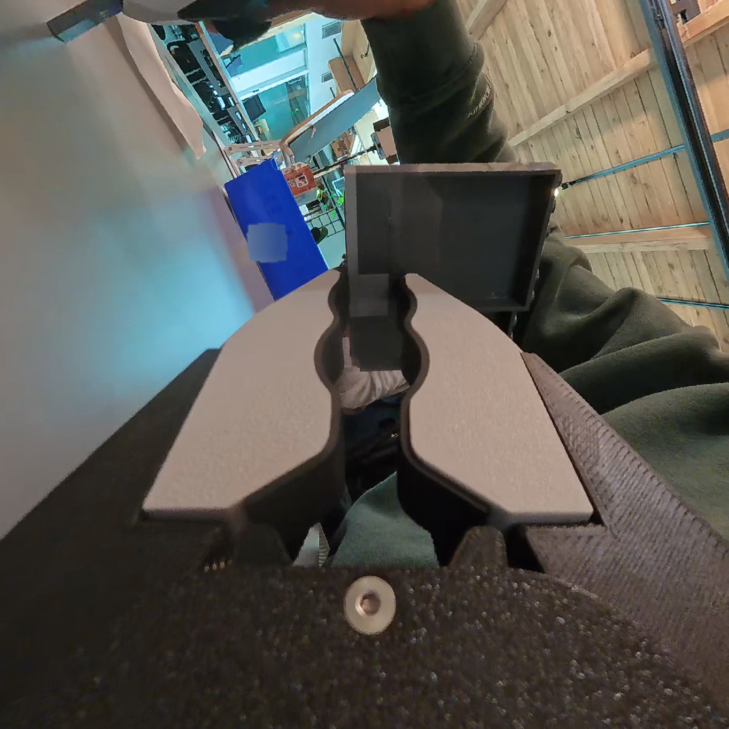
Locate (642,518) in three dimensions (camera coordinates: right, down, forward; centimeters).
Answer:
(4.1, 2.2, 6.5)

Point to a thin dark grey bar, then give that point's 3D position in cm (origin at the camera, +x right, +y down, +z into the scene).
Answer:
(83,17), at (-17.3, -21.3, 24.2)

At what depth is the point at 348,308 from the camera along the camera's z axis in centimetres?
12.8

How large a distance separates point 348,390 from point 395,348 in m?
0.958

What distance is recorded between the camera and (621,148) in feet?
10.732

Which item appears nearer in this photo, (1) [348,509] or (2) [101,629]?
(2) [101,629]

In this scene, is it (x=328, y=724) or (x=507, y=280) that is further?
(x=507, y=280)

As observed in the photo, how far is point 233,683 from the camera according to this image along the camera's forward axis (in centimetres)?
4.8

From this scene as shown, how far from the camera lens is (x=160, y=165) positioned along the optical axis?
0.356 m

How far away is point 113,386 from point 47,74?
0.184 meters

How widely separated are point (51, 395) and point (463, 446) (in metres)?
0.122

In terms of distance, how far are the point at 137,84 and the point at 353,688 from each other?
1.709 feet

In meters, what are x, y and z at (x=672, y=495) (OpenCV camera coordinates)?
(0.047, 0.019, 0.068)

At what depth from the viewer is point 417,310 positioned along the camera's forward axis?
0.106 metres

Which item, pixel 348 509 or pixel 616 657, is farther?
pixel 348 509

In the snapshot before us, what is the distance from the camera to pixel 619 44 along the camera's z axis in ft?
9.129

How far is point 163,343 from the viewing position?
21.8cm

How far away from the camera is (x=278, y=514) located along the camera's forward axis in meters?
0.071
